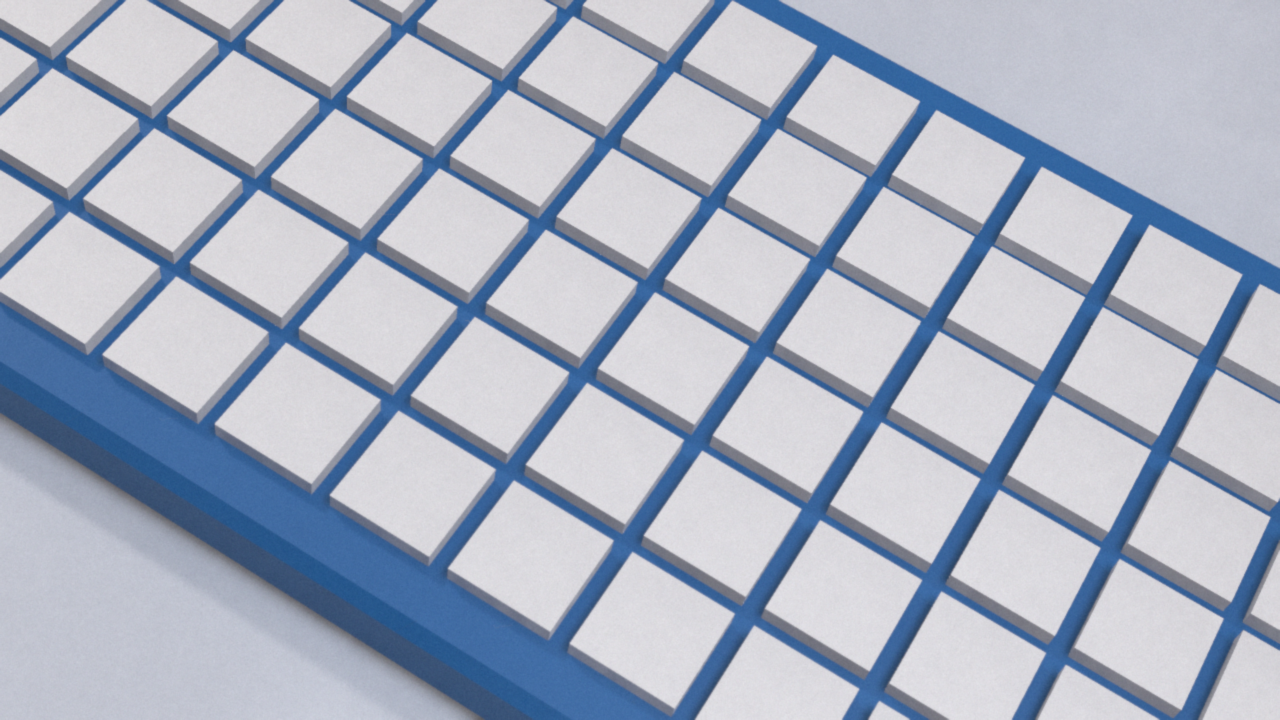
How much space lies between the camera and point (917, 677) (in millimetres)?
251

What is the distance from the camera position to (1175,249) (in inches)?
11.60

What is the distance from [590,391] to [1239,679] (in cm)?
9.7

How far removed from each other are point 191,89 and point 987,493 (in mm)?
134

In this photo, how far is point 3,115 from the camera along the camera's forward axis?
0.279 metres

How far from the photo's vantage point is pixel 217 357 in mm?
262

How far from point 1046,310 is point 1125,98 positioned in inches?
2.60

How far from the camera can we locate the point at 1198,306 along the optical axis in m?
0.289

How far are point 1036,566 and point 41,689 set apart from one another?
0.135 metres

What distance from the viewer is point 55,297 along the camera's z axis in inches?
10.39

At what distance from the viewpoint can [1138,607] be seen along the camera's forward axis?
0.261 m

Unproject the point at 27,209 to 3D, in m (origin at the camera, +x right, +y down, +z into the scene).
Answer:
(-0.088, -0.022, 0.271)

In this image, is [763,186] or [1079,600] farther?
[763,186]

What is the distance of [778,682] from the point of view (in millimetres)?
248

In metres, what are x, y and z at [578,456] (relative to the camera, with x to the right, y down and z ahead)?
(-0.008, 0.013, 0.262)

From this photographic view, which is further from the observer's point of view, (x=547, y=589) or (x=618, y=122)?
(x=618, y=122)

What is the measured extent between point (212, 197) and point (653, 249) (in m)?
0.065

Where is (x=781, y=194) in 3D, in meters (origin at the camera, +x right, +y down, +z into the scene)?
(0.022, -0.025, 0.290)

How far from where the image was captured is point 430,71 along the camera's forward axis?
29.4 cm

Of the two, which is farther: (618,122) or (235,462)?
(618,122)

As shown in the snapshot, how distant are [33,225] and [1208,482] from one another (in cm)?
17.4
